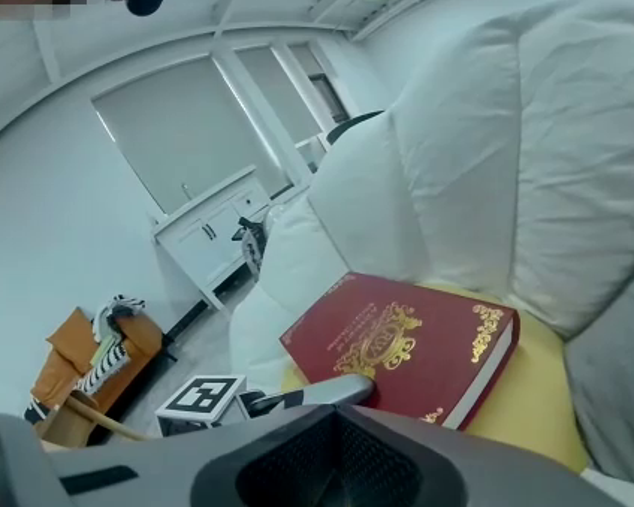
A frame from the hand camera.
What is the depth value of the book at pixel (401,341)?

Looks like 20.4 cm.

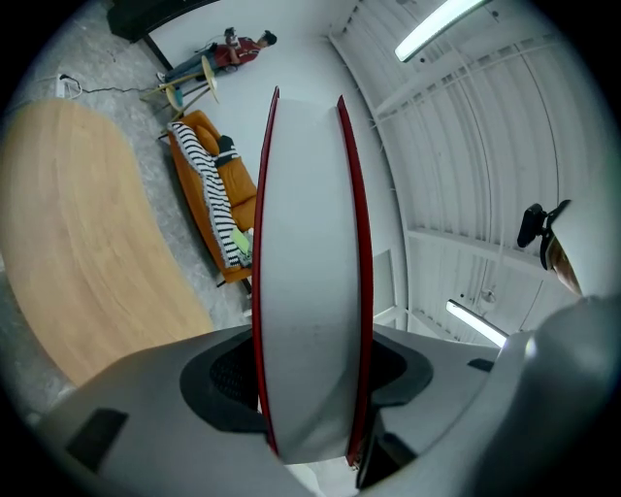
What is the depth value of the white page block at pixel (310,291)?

Looks like 7.0 cm.

